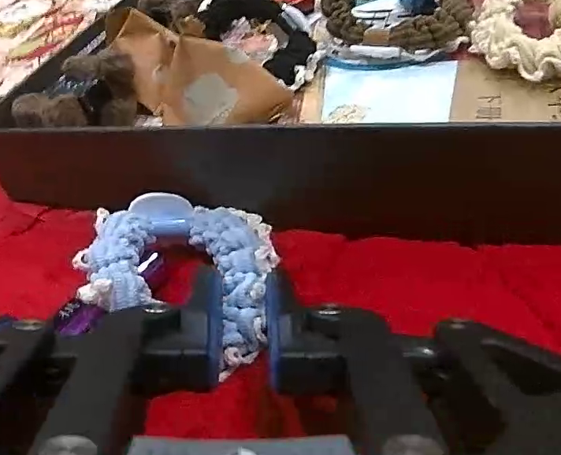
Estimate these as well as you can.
[request] Let me know the depth of the spot at (551, 308). [centimeters] Return JSON.
[reply] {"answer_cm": 14.8}
[request] Give the depth of the spot at (164, 223) relative to the camera. [centimeters] Return JSON.
[reply] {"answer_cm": 18.1}
[request] which one closer to camera, the spot at (511, 179) or the spot at (42, 8)? Return JSON.
[reply] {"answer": "spot at (511, 179)"}
[request] Check if the spot at (48, 36) is closer to camera than the spot at (249, 193). Return JSON.
[reply] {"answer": false}
[request] Camera distance of the spot at (512, 264) in centimeters? Return JSON.
[reply] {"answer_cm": 16.3}
